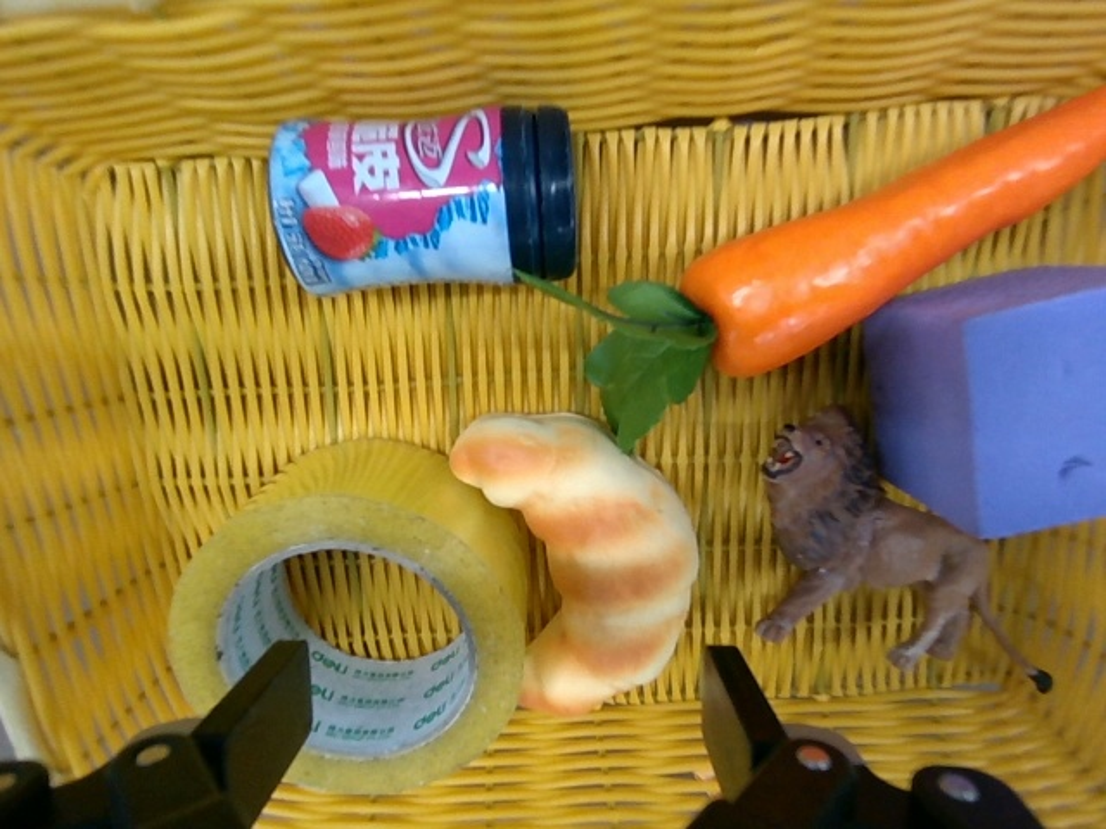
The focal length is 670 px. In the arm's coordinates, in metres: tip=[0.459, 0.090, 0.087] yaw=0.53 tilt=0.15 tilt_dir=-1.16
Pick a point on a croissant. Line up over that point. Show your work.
Croissant: pixel (616, 531)
Going straight down, the gripper lands at: (526, 545)
Error right in the image: about 0.029 m
Error up in the image: about 0.012 m
Image right, in the arm's axes = (cos(yaw), sin(yaw)) = (cos(0.53), sin(0.53)) = (0.863, 0.506)
Image up, in the arm's axes = (-sin(yaw), cos(yaw)) = (-0.506, 0.863)
Move = error right * image right + error up * image up = 0.029 * (0.863, 0.506) + 0.012 * (-0.506, 0.863) = (0.019, 0.025) m
Goal = tip + move = (0.459, 0.090) + (0.019, 0.025) = (0.478, 0.115) m
Distance to move = sqrt(0.019^2 + 0.025^2) = 0.031 m
Lined up already (within 0.02 m)? 0.031 >= 0.02, so no
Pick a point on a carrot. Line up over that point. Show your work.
Carrot: pixel (781, 289)
Going straight down, the gripper lands at: (526, 545)
Error right in the image: about 0.074 m
Error up in the image: about 0.085 m
Image right, in the arm's axes = (cos(yaw), sin(yaw)) = (cos(0.53), sin(0.53)) = (0.863, 0.506)
Image up, in the arm's axes = (-sin(yaw), cos(yaw)) = (-0.506, 0.863)
Move = error right * image right + error up * image up = 0.074 * (0.863, 0.506) + 0.085 * (-0.506, 0.863) = (0.021, 0.111) m
Goal = tip + move = (0.459, 0.090) + (0.021, 0.111) = (0.480, 0.201) m
Distance to move = sqrt(0.021^2 + 0.111^2) = 0.113 m
Lined up already (within 0.02 m)? 0.113 >= 0.02, so no
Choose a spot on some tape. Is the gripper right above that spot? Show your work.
Tape: pixel (398, 726)
Going straight down, the gripper lands at: (526, 545)
Error right in the image: about -0.046 m
Error up in the image: about -0.062 m
Image right, in the arm's axes = (cos(yaw), sin(yaw)) = (cos(0.53), sin(0.53)) = (0.863, 0.506)
Image up, in the arm's axes = (-sin(yaw), cos(yaw)) = (-0.506, 0.863)
Move = error right * image right + error up * image up = -0.046 * (0.863, 0.506) + (-0.062) * (-0.506, 0.863) = (-0.008, -0.077) m
Goal = tip + move = (0.459, 0.090) + (-0.008, -0.077) = (0.451, 0.013) m
Distance to move = sqrt((-0.008)^2 + (-0.077)^2) = 0.077 m
Lined up (within 0.02 m)? 0.077 >= 0.02, so no
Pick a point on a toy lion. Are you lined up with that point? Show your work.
Toy lion: pixel (839, 527)
Going straight down, the gripper lands at: (526, 545)
Error right in the image: about 0.101 m
Error up in the image: about 0.009 m
Image right, in the arm's axes = (cos(yaw), sin(yaw)) = (cos(0.53), sin(0.53)) = (0.863, 0.506)
Image up, in the arm's axes = (-sin(yaw), cos(yaw)) = (-0.506, 0.863)
Move = error right * image right + error up * image up = 0.101 * (0.863, 0.506) + 0.009 * (-0.506, 0.863) = (0.083, 0.059) m
Goal = tip + move = (0.459, 0.090) + (0.083, 0.059) = (0.542, 0.149) m
Distance to move = sqrt(0.083^2 + 0.059^2) = 0.102 m
Lined up (within 0.02 m)? 0.102 >= 0.02, so no
